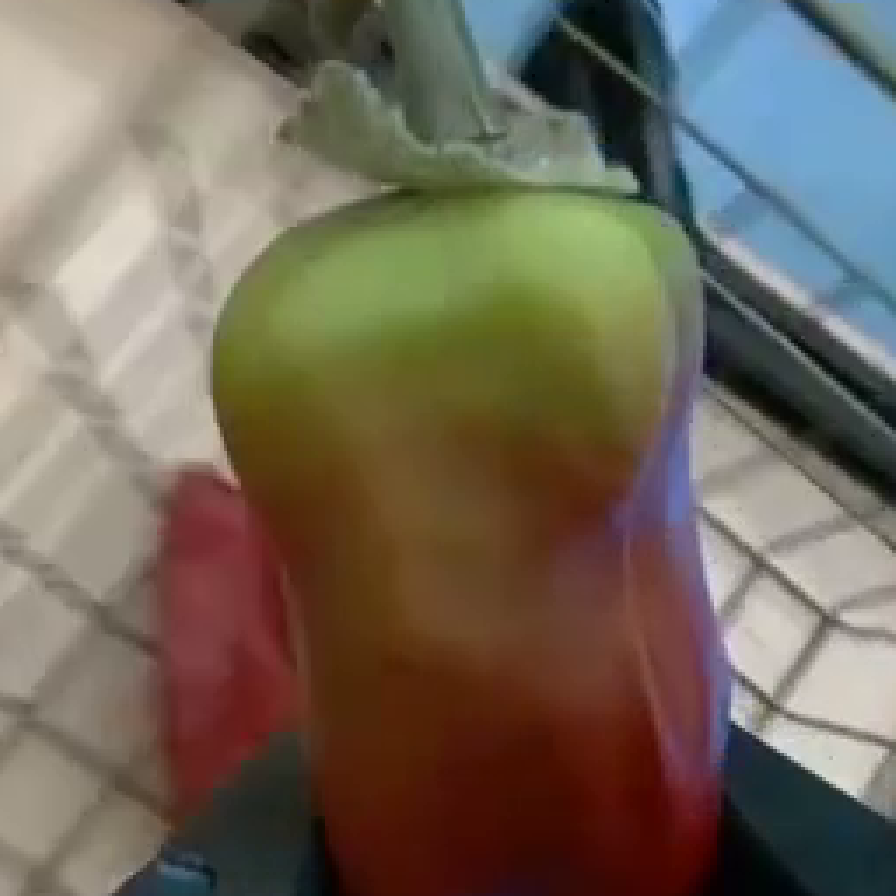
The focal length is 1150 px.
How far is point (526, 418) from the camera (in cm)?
6.9
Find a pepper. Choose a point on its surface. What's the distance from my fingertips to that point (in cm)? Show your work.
Where the fingertips would meet: pixel (498, 777), depth ≈ 10.9 cm
Pepper: pixel (456, 355), depth ≈ 6.8 cm
Forward = object depth − fingertip depth = 6.8 − 10.9 = -4.1 cm
Right of the fingertips ≈ -0.6 cm
Down from the fingertips ≈ -3.2 cm
Straight-line distance = √(forward² + right² + down²) = √((-4.1)² + (-0.6)² + (-3.2)²) = 5.2 cm
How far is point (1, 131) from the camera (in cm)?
27.9
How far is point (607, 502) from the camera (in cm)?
7.1
